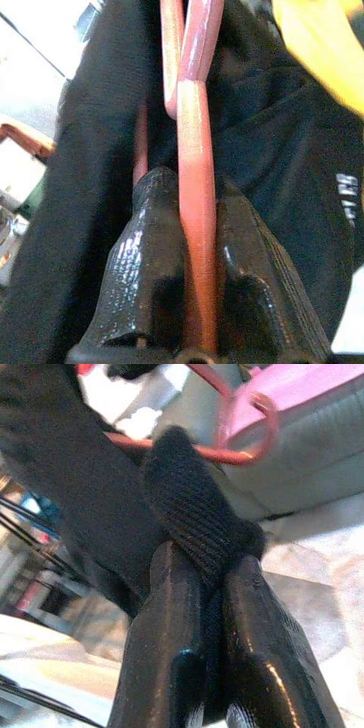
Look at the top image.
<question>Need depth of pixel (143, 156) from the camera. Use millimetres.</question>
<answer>Looks like 101 millimetres.</answer>
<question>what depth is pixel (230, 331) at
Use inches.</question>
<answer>Around 2.4 inches.</answer>
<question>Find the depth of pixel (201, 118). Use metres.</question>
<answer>That's 0.084 metres.</answer>
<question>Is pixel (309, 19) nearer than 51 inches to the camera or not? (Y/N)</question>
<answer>Y</answer>
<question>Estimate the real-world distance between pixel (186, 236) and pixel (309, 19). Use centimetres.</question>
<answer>I'd say 58.2 centimetres.</answer>
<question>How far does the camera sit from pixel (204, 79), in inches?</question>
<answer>3.6 inches from the camera.</answer>
